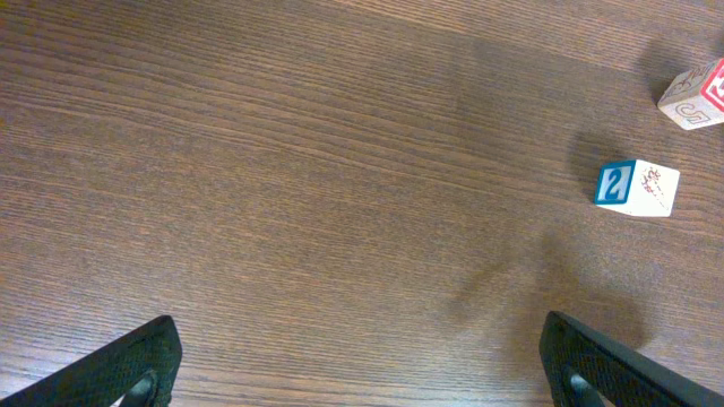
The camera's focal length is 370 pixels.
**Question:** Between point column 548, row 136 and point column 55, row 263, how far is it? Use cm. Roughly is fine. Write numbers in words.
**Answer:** Thirty-three centimetres.

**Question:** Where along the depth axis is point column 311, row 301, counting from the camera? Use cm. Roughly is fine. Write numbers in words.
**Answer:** Twenty-four centimetres.

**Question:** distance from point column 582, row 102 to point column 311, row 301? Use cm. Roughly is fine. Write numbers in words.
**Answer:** Twenty-three centimetres.

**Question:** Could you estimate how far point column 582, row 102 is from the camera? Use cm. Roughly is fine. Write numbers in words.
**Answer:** Twenty-six centimetres.

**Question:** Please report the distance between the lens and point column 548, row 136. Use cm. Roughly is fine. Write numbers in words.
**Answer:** Twenty-six centimetres.

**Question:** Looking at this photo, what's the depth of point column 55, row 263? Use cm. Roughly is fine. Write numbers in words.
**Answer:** Twenty-two centimetres.

